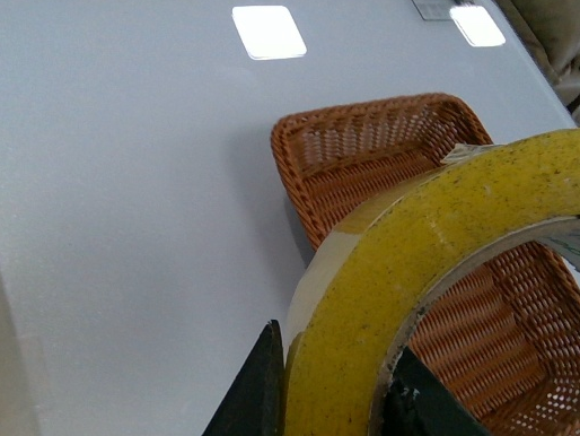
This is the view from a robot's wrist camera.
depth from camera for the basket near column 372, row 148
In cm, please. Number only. 49.0
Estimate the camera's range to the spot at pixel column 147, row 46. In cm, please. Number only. 51.2
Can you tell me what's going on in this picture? Black gripper fingers are at a yellow, ring-like object that looks like a roll of tape, above a brown woven basket on a pale grey table.
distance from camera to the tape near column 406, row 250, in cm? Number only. 7.9
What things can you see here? A woven basket, a yellow curved object like a tape roll, black gripper fingers, a pale tabletop
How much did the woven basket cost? Can't tell from the photo
